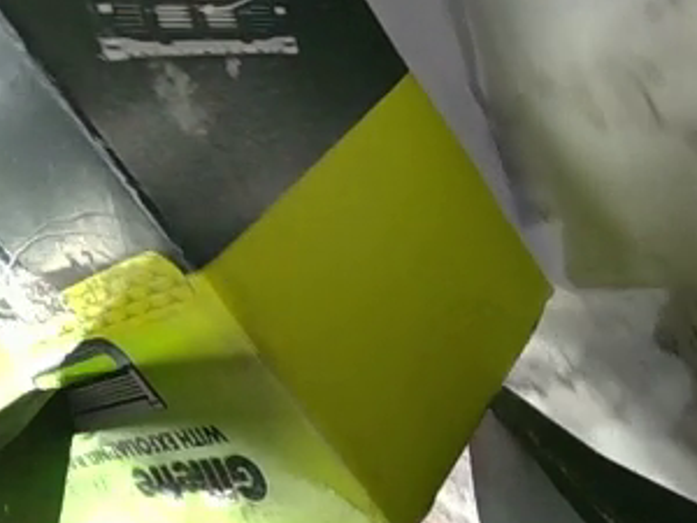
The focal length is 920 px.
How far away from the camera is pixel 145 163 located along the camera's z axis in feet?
0.347

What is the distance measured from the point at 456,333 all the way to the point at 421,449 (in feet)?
0.058

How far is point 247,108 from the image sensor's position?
0.115m

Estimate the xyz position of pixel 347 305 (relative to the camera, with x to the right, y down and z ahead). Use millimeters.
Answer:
(0, 6, 119)

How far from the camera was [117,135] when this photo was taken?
105mm

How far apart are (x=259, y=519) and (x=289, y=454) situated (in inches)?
0.73

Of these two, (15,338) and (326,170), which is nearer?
(326,170)

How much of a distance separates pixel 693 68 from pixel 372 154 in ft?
0.140

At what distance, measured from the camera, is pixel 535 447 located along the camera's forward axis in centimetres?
11.1

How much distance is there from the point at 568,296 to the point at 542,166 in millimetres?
23

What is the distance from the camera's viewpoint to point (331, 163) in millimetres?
121

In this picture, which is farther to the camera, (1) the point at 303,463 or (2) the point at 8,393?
(2) the point at 8,393

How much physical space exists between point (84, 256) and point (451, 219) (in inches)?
2.04

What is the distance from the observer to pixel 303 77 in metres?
0.120

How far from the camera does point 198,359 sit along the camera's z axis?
11.7 cm

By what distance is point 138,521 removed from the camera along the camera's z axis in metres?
0.153

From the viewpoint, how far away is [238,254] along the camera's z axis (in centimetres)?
11.0

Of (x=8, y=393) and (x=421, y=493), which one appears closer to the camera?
(x=421, y=493)

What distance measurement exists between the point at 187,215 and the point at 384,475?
0.042m

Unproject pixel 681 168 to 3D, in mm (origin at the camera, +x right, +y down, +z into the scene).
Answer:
(38, -11, 107)

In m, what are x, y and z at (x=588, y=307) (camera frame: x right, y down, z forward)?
(0.037, 0.007, 0.142)
